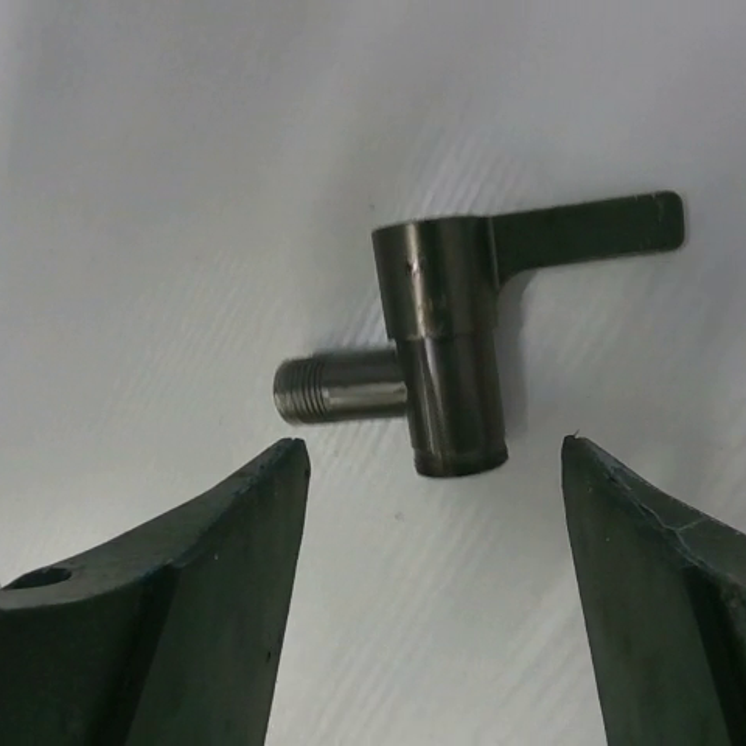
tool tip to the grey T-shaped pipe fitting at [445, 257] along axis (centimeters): 4
